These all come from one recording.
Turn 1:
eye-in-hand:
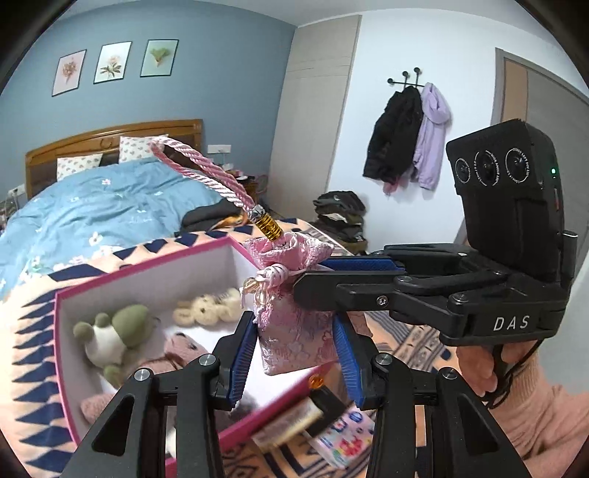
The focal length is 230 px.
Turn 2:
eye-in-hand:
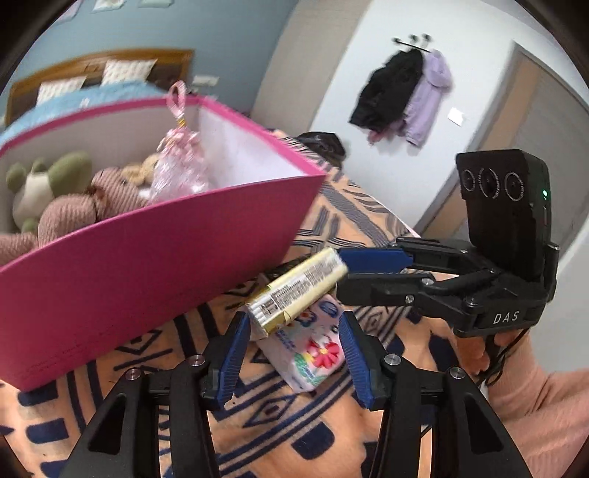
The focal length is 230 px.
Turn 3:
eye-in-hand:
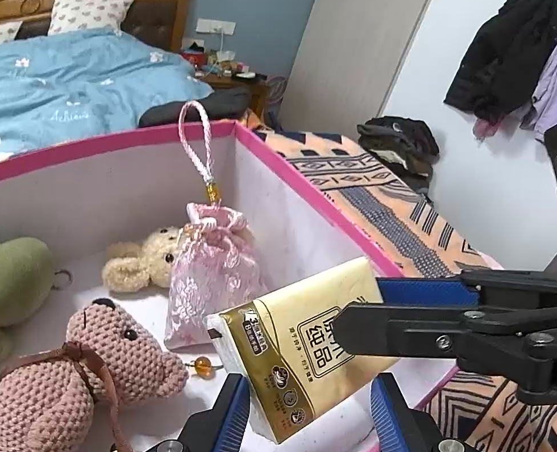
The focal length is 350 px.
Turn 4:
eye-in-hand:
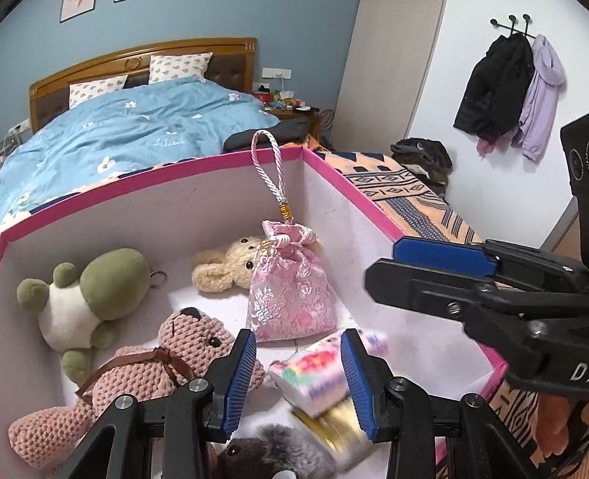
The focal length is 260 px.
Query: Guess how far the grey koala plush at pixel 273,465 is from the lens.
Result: Around 8.9 cm.
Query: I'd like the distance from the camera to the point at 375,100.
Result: Around 178.7 cm.
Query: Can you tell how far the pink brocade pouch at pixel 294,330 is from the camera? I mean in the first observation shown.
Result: Around 11.5 cm.
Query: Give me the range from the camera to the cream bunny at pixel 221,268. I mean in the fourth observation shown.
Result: Around 21.9 cm.
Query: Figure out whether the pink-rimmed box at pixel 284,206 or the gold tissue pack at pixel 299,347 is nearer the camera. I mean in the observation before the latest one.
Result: The gold tissue pack.
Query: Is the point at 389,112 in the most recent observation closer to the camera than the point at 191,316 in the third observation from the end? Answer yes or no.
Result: No.
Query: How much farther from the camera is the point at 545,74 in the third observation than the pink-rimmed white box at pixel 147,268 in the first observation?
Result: 68.7 cm.
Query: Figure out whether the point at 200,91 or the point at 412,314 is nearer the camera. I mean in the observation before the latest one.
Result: The point at 412,314.
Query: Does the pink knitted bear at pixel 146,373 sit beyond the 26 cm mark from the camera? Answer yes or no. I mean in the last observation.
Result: No.
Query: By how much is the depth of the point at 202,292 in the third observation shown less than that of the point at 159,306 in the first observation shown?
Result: 9.4 cm.
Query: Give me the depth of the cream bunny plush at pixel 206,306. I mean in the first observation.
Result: Around 31.0 cm.
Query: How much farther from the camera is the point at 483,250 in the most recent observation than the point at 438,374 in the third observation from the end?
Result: 4.5 cm.
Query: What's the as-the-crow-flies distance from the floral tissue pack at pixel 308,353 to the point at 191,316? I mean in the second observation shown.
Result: Around 9.3 cm.
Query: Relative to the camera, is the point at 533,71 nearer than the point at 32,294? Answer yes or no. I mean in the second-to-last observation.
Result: No.
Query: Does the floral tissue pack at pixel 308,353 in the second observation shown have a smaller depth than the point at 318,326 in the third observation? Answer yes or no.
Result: No.
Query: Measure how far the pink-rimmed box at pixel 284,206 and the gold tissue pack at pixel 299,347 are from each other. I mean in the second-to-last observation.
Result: Around 13.9 cm.
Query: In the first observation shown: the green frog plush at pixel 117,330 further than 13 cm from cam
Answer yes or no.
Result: Yes.
